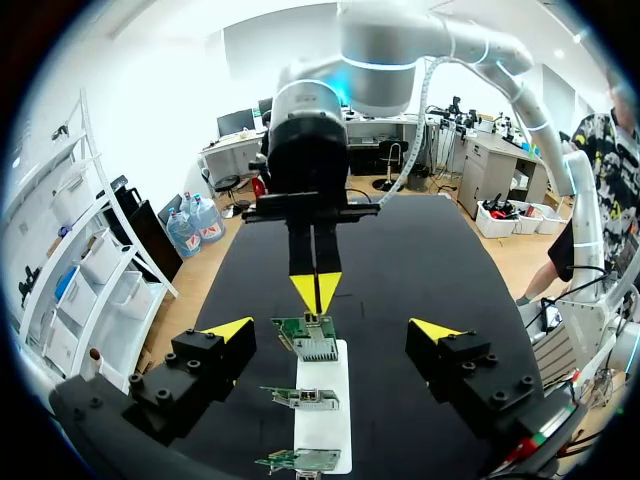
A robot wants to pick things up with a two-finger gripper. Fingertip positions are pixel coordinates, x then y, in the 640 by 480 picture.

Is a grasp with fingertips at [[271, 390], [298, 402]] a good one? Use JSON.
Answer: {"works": false, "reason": "slips"}

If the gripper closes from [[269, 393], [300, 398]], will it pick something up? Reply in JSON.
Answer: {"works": false, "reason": "too_narrow"}

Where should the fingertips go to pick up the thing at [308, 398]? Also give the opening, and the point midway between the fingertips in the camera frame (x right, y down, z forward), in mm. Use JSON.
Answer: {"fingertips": [[295, 409], [297, 383]], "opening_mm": 34, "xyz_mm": [-39, 177, 195]}

